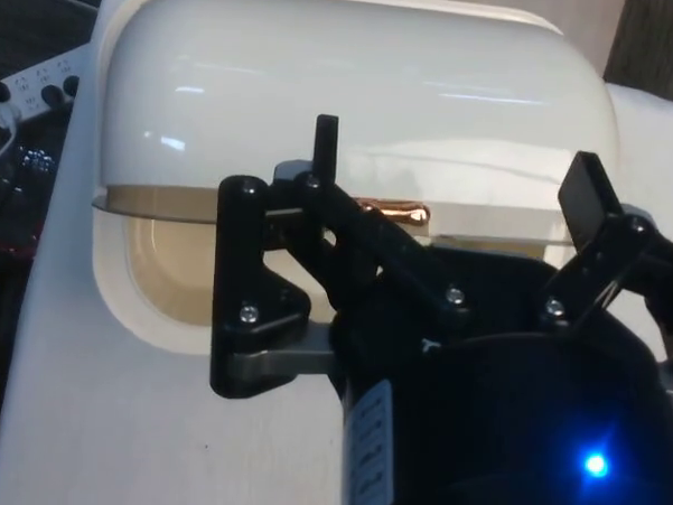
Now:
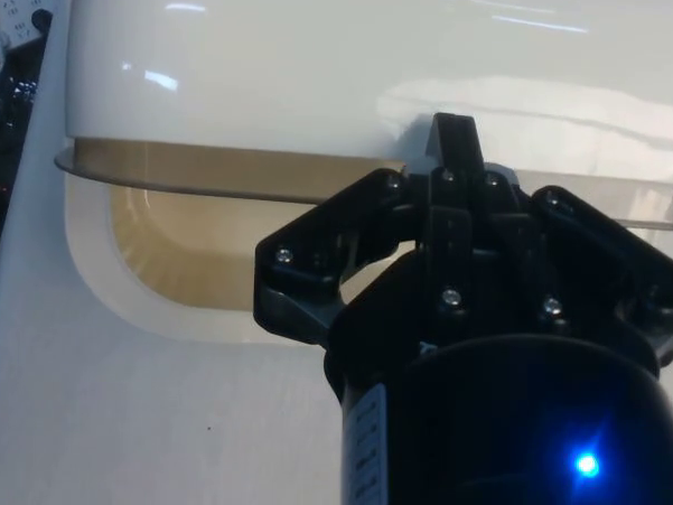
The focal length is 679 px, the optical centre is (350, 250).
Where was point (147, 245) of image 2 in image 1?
[154, 279]
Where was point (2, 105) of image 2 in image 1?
[13, 172]
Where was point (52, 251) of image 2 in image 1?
[72, 288]
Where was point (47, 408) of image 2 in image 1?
[65, 426]
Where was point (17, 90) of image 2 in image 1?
[26, 158]
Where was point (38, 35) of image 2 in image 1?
[47, 108]
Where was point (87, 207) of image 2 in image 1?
[110, 243]
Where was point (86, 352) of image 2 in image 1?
[100, 376]
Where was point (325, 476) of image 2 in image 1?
[309, 486]
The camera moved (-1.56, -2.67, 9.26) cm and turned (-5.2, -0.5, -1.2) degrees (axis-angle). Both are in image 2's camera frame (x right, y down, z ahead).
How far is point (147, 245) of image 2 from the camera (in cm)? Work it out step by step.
Same point in image 1: (154, 279)
Lens distortion: small
Corrected for the turn = (154, 279) rotated by (5.2, 0.5, 1.2) degrees = (160, 213)
Shift in y = 213 - 245 = -32 px
Pixels from centre = 213 - 250 = -37 px
Depth = (focal length × move down - pixels from centre × move ahead) / shift = (679 × (-2.67) - (-37) × 9.26) / (-32) = (-1812.93 - (-342.62)) / (-32) = -1470.31 / (-32) = 45.9 cm
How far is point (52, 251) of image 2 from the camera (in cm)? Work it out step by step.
Same point in image 1: (72, 288)
Lens distortion: small
Corrected for the turn = (72, 288) rotated by (5.2, 0.5, 1.2) degrees = (79, 221)
Shift in y = 221 - 251 = -30 px
Pixels from centre = 221 - 250 = -29 px
Depth = (focal length × move down - pixels from centre × move ahead) / shift = (679 × (-2.67) - (-29) × 9.26) / (-30) = (-1812.93 - (-268.54)) / (-30) = -1544.39 / (-30) = 51.5 cm
